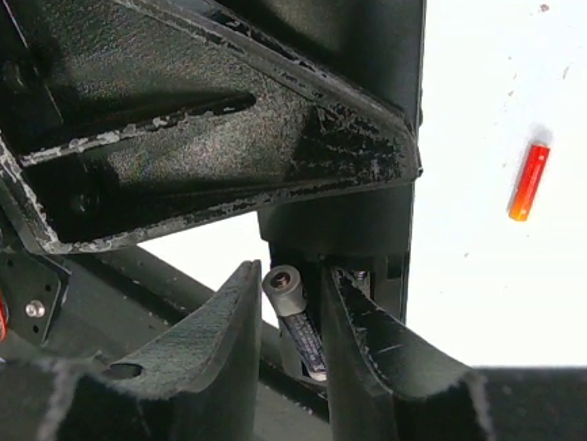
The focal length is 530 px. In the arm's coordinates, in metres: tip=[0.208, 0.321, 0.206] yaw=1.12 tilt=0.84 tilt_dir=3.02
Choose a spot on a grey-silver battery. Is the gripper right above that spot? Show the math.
Grey-silver battery: at (281, 285)
Going straight down, the gripper lands at: (290, 273)
Gap right in the picture ~ 0.001 m
Gap up in the picture ~ 0.000 m
Picture right, in the arm's axes = (cos(yaw), sin(yaw)) = (cos(1.12), sin(1.12)) = (0.436, 0.900)
Picture up, in the arm's axes = (-sin(yaw), cos(yaw)) = (-0.900, 0.436)
Move = gap right * picture right + gap up * picture up = 0.001 * (0.436, 0.900) + 0.000 * (-0.900, 0.436) = (0.000, 0.001) m
New position = tip + move = (0.208, 0.321) + (0.000, 0.001) = (0.208, 0.322) m
Length of the move = sqrt(0.000**2 + 0.001**2) = 0.001 m
Lined up (within 0.02 m)? 0.001 < 0.02, so yes
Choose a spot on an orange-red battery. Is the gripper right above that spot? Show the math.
Orange-red battery: at (537, 156)
Going straight down, the gripper lands at: (290, 273)
Gap right in the picture ~ 0.076 m
Gap up in the picture ~ 0.030 m
Picture right, in the arm's axes = (cos(yaw), sin(yaw)) = (cos(1.12), sin(1.12)) = (0.436, 0.900)
Picture up, in the arm's axes = (-sin(yaw), cos(yaw)) = (-0.900, 0.436)
Move = gap right * picture right + gap up * picture up = 0.076 * (0.436, 0.900) + 0.030 * (-0.900, 0.436) = (0.006, 0.081) m
New position = tip + move = (0.208, 0.321) + (0.006, 0.081) = (0.214, 0.402) m
Length of the move = sqrt(0.006**2 + 0.081**2) = 0.081 m
Lined up (within 0.02 m)? 0.081 >= 0.02, so no
